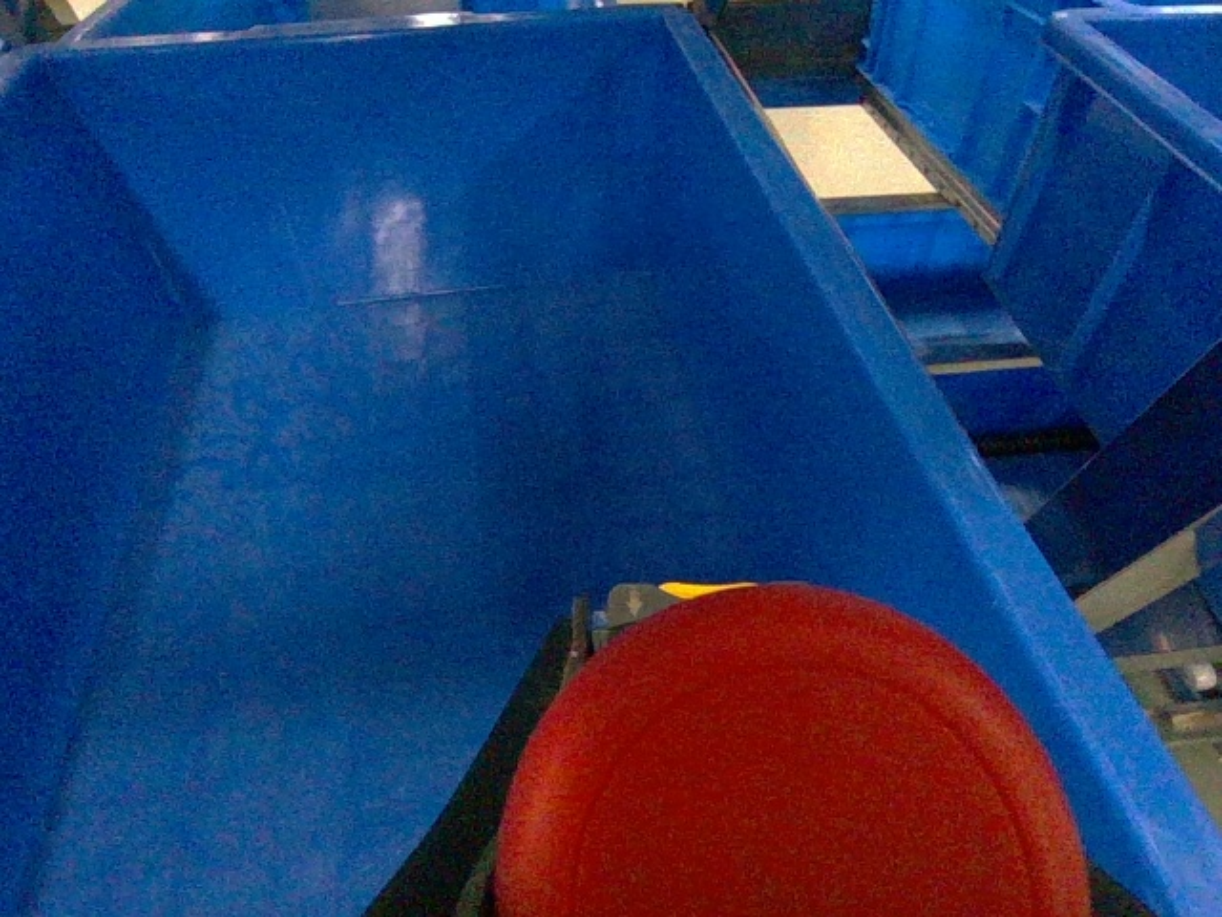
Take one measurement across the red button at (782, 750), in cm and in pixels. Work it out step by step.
Actual span ≈ 4.2 cm
Edges: (526, 750), (1043, 750)
Span in the image = 1043 − 526 = 517 px
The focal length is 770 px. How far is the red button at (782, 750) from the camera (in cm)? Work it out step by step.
Distance from the camera = focal length × actual span ÷ span in the image = 770 × 4.2 ÷ 517 = 6.3 cm
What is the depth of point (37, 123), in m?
0.381
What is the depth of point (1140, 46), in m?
0.454
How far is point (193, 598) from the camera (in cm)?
37.6
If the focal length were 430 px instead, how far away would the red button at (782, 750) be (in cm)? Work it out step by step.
Distance from the camera = focal length × actual span ÷ span in the image = 430 × 4.2 ÷ 517 = 3.5 cm
